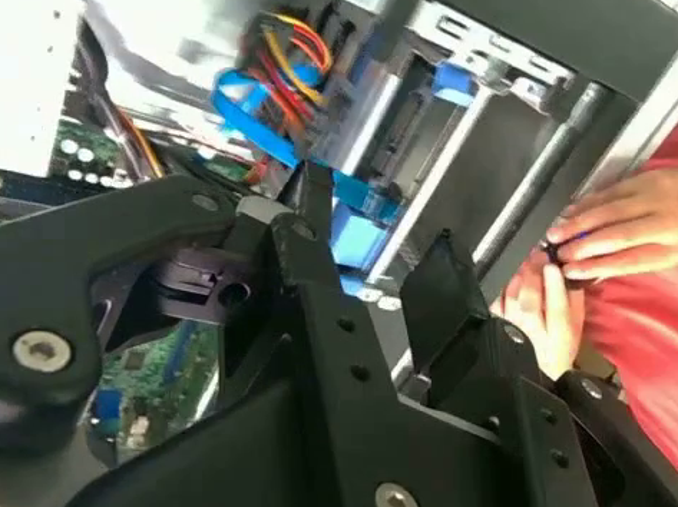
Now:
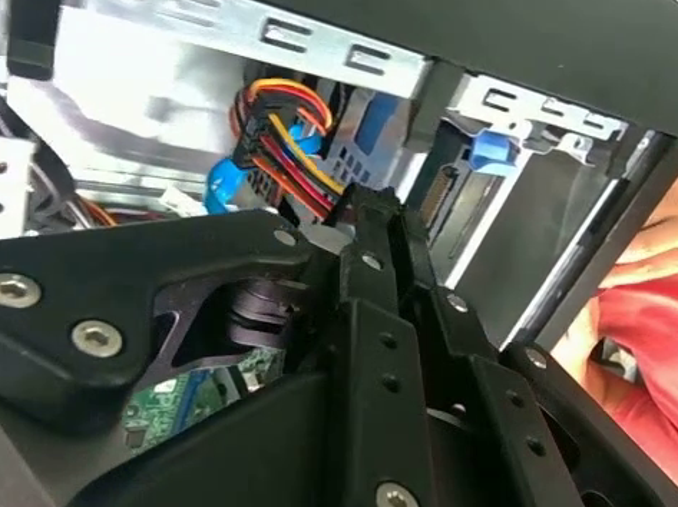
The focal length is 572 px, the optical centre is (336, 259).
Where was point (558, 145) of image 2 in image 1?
[513, 87]
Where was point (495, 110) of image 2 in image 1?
[448, 37]
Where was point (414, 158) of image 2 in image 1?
[388, 81]
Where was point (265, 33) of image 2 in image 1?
out of view
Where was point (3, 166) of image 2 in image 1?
[59, 15]
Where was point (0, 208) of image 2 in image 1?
[52, 49]
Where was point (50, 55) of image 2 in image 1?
out of view
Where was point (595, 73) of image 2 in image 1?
[534, 16]
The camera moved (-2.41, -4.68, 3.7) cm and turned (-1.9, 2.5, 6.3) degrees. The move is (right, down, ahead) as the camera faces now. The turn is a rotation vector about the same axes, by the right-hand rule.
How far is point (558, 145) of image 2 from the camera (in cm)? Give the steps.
Match in image 1: (513, 87)
Lens distortion: small
With the camera's turn undone = (513, 87) rotated by (1.9, -2.5, -6.3) degrees = (467, 51)
Disparity in y = 51 - 145 = -94 px
Pixels from centre = 51 - 259 = -208 px
Depth = (focal length · move down - pixels from centre · move ahead) / disparity = (572 · (-4.68) - (-208) · 3.7) / (-94) = (-2676.96 - (-769.6)) / (-94) = -1907.36 / (-94) = 20.3 cm
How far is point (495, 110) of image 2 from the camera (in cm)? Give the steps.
Match in image 1: (448, 37)
Lens distortion: small
With the camera's turn undone = (448, 37) rotated by (1.9, -2.5, -6.3) degrees = (398, 7)
Disparity in y = 7 - 110 = -103 px
Pixels from centre = 7 - 259 = -252 px
Depth = (focal length · move down - pixels from centre · move ahead) / disparity = (572 · (-4.68) - (-252) · 3.7) / (-103) = (-2676.96 - (-932.4)) / (-103) = -1744.56 / (-103) = 16.9 cm
